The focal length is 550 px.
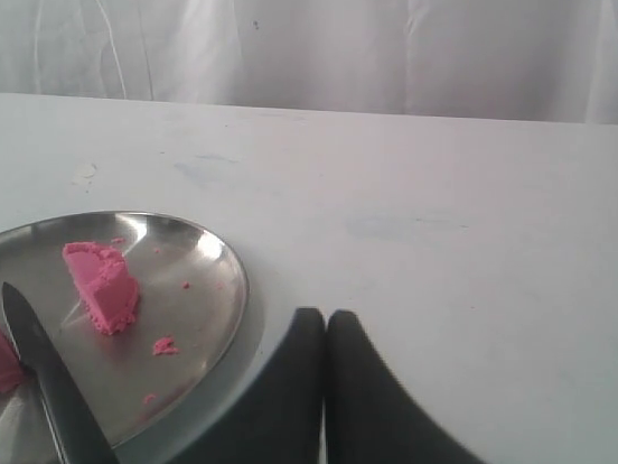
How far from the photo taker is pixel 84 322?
14.78 inches

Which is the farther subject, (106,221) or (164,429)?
(106,221)

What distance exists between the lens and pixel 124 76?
78.3 cm

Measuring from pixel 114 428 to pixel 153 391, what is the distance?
0.028m

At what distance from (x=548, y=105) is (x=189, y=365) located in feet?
1.767

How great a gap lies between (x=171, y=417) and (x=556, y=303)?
10.04 inches

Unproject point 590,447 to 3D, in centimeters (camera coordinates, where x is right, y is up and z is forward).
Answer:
(14.3, -10.9, 28.5)

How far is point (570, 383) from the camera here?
12.52 inches

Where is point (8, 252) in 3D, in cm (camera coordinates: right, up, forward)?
(-23.0, -1.5, 43.4)

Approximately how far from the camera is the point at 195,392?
325 mm

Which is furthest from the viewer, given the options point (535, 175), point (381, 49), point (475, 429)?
point (381, 49)

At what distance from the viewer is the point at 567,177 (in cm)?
51.3

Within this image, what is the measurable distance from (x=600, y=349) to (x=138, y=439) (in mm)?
272

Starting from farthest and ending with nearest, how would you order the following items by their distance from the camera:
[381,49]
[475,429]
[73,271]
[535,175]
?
[381,49], [535,175], [73,271], [475,429]

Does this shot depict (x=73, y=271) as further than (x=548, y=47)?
No

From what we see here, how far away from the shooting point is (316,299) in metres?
0.389

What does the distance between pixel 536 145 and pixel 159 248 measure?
39.5 cm

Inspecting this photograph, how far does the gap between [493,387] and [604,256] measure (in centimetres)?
16.5

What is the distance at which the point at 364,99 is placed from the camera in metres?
0.712

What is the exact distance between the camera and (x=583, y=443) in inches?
11.30

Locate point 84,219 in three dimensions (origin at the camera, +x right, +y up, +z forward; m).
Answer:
(-0.183, 0.011, 0.459)

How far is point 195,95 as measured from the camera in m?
0.771

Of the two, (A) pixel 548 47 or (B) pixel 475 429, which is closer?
(B) pixel 475 429
